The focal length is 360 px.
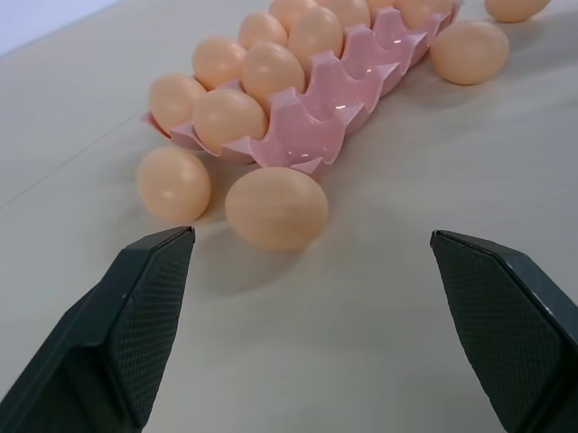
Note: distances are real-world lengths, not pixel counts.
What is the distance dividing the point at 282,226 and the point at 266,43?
124mm

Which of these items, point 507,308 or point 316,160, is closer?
point 507,308

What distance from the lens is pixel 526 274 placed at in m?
0.07

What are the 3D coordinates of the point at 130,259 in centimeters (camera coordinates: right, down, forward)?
(-3.2, 0.8, 7.1)

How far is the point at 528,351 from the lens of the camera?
0.210 feet

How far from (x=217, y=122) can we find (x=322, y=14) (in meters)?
0.11

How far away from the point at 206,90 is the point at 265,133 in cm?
6.3

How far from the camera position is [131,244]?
7.8 centimetres

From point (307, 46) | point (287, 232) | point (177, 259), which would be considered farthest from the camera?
point (307, 46)

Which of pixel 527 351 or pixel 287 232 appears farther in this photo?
pixel 287 232

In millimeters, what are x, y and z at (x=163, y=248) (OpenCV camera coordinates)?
(-27, 7, 78)

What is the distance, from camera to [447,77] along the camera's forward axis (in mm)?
238

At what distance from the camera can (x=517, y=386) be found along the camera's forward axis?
0.217ft

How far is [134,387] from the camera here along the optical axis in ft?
0.21

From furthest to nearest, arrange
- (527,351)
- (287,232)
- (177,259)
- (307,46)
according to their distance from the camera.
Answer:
(307,46) → (287,232) → (177,259) → (527,351)

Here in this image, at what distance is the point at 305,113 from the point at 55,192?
18.5 cm

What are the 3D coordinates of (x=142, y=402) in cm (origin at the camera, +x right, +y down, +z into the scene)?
(-2.8, 3.6, 6.8)

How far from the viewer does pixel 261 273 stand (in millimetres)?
181

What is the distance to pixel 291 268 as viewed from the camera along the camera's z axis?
7.05 inches

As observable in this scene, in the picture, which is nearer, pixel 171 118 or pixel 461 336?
pixel 461 336

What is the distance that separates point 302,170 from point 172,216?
7.1 centimetres

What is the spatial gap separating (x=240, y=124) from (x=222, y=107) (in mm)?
13

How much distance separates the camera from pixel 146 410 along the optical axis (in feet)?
0.23
